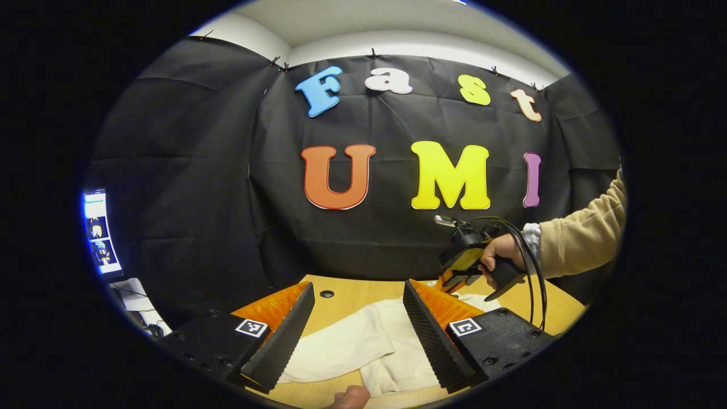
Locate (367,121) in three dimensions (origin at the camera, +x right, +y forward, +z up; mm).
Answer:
(21, 650, 392)

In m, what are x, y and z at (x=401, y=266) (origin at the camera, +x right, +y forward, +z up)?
(0.154, 0.659, -0.259)

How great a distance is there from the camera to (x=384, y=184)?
643 mm

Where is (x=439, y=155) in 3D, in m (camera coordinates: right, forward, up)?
(0.287, 0.601, 0.219)

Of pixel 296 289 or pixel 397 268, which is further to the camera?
pixel 397 268

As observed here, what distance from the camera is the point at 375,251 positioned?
26.15 inches

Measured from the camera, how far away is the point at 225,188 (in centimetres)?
58.0

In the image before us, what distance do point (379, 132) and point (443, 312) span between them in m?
0.687

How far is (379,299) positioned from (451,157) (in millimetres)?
625

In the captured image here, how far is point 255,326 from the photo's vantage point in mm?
61

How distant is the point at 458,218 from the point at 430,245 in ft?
0.516

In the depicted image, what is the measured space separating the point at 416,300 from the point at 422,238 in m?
0.561

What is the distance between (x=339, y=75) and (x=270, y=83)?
15.36 inches

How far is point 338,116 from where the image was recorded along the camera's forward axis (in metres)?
0.666

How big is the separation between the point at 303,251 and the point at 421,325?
2.313ft

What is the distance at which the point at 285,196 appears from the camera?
69.0 centimetres

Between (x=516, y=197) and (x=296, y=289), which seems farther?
(x=516, y=197)

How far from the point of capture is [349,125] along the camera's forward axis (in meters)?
0.663

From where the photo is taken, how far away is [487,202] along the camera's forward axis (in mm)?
593

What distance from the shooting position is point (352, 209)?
0.670 metres

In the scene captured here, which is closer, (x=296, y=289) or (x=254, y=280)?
(x=296, y=289)
